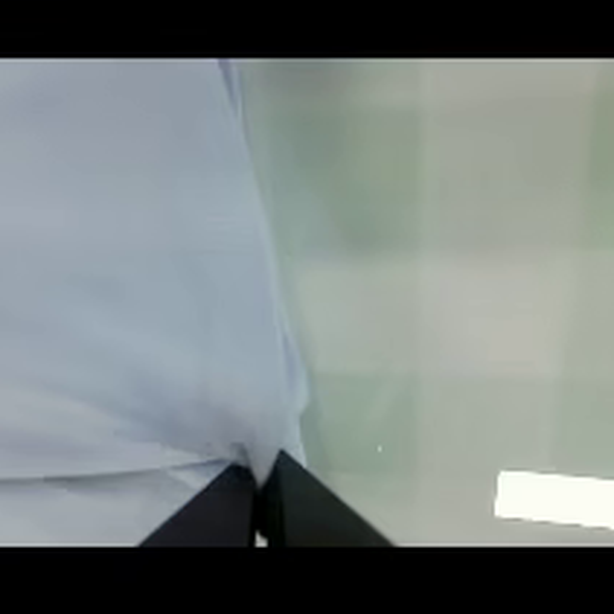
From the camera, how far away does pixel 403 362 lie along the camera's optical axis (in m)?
0.206

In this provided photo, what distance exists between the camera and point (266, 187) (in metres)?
0.191

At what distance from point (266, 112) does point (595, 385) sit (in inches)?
4.83

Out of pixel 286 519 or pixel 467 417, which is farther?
pixel 467 417

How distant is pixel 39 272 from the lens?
0.687 ft

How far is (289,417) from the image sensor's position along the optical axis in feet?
0.720

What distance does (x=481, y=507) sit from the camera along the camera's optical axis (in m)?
0.223

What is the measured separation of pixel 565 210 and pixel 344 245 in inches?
2.30

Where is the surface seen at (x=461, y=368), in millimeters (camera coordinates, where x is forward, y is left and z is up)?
(204, -46, -19)

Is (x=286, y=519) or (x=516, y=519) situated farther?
(x=516, y=519)

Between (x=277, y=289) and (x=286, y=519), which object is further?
(x=277, y=289)

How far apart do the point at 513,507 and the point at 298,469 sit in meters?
0.087

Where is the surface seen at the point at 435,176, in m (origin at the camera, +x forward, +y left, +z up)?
(0.183, -0.034, 0.035)

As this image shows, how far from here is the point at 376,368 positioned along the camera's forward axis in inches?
8.17

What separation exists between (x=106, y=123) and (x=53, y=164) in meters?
0.022

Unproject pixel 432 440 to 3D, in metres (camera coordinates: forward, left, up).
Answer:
(0.215, -0.040, -0.043)

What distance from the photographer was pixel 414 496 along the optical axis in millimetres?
225

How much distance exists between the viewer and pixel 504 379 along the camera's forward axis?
0.204 metres

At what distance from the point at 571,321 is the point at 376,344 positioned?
0.055m

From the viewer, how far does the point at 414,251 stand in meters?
0.192
